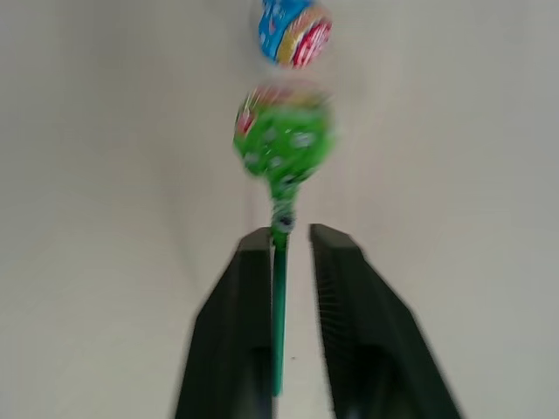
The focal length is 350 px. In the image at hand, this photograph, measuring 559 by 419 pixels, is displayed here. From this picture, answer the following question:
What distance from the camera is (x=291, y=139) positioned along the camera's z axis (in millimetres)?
91

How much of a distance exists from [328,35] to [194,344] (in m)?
0.133

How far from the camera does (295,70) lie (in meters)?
0.149

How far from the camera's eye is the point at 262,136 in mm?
93

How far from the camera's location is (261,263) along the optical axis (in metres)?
0.073

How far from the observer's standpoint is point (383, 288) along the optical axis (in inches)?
2.77

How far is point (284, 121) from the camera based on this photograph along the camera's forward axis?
0.090 meters

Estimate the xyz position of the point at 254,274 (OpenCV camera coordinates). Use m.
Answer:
(-0.004, 0.013, 0.070)

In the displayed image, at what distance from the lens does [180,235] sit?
0.127m

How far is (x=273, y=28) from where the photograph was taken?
0.139 m

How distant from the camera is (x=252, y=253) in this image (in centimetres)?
7.8

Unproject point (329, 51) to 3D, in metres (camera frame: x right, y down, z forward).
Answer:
(0.024, -0.069, 0.152)

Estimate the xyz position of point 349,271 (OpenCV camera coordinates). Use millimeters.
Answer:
(16, 13, 72)
